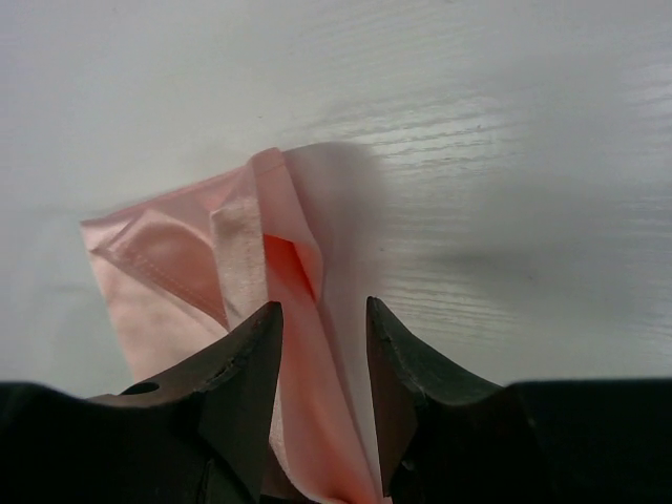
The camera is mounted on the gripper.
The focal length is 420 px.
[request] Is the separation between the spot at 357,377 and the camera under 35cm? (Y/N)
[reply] Y
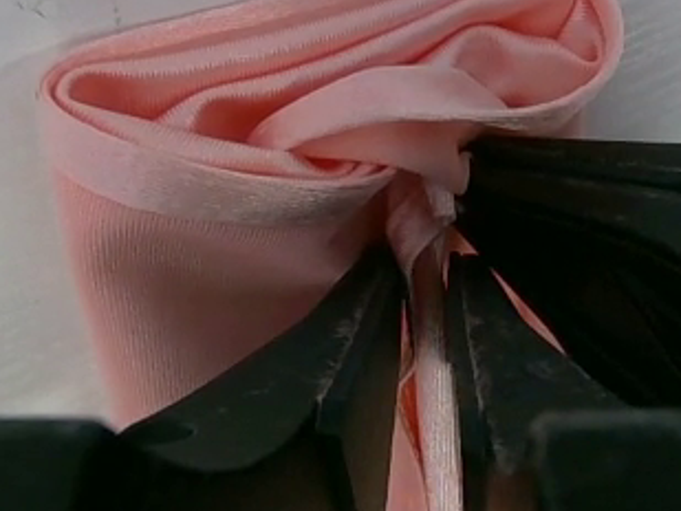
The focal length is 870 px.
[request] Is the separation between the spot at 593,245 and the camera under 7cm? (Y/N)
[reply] N
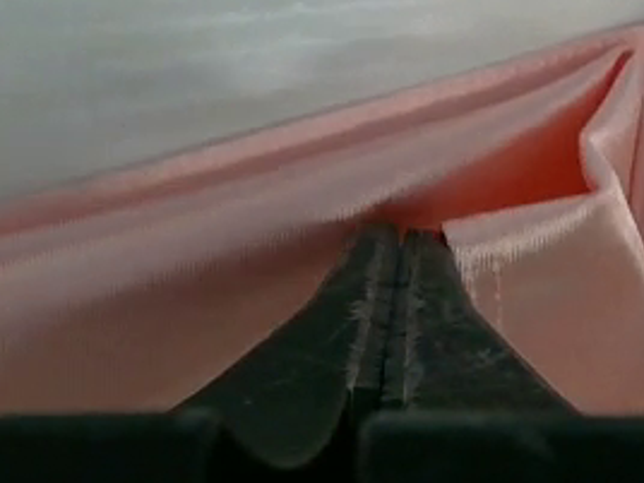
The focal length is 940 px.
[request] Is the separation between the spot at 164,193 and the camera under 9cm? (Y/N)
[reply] N
